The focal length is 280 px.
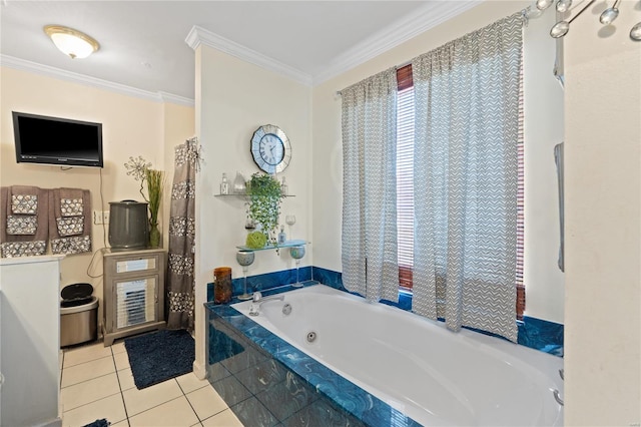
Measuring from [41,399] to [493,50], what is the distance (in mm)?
3212

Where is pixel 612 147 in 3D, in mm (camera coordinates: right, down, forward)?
(410, -92, 400)

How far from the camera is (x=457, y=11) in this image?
1762 mm

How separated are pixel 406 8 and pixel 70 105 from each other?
314cm

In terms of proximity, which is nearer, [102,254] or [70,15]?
[70,15]

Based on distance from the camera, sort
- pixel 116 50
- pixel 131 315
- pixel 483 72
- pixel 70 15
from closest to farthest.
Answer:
pixel 483 72
pixel 70 15
pixel 116 50
pixel 131 315

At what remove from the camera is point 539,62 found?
1485 mm

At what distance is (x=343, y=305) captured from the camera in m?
2.34

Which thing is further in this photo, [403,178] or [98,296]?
[98,296]

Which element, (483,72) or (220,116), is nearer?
(483,72)

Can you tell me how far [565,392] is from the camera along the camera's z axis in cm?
43

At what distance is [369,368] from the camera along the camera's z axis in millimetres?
2051

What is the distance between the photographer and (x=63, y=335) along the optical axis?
2535 millimetres

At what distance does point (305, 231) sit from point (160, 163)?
189cm

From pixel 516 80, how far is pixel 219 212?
2.10 m

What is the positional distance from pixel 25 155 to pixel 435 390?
12.0 ft

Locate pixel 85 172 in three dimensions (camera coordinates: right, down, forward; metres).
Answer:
(-2.33, -0.40, 2.82)

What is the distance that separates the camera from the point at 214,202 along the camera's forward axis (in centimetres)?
224

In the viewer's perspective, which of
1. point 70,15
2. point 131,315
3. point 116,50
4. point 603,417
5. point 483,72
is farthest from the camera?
point 131,315

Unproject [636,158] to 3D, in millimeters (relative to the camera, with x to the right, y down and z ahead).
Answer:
(424, -73, 382)

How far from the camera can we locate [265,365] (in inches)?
59.5

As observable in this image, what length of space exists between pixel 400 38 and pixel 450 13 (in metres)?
0.37

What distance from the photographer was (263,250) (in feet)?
8.05
